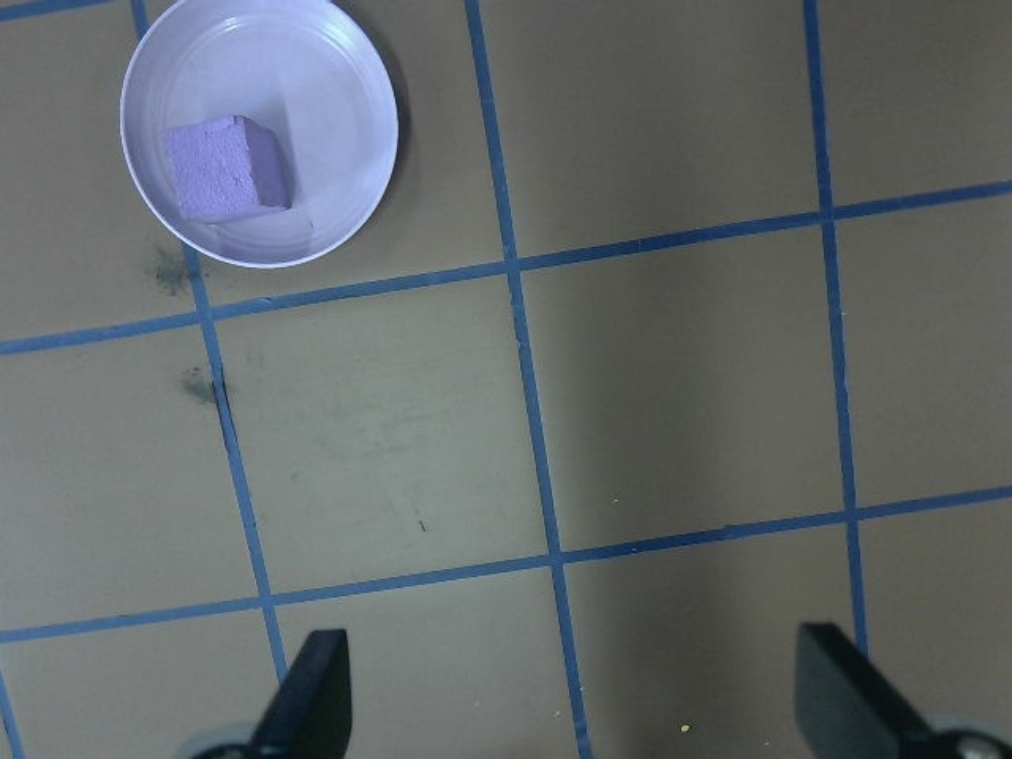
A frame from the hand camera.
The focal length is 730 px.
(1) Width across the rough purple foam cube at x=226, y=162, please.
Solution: Best guess: 7.6 centimeters.
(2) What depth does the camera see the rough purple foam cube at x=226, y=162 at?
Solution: It's about 48.5 centimeters away.
